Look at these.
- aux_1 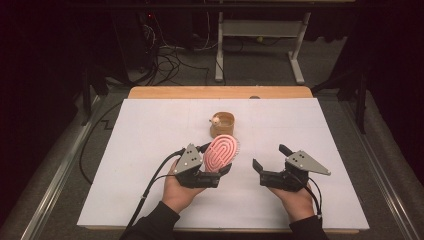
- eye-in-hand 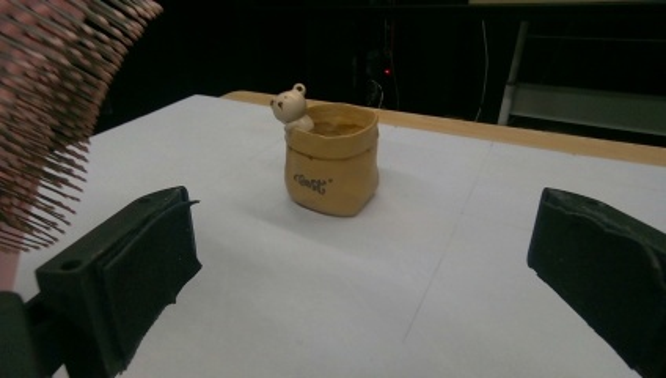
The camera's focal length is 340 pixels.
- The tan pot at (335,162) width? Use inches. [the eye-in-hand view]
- 2.9 inches
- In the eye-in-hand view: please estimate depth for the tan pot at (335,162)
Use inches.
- 10.4 inches
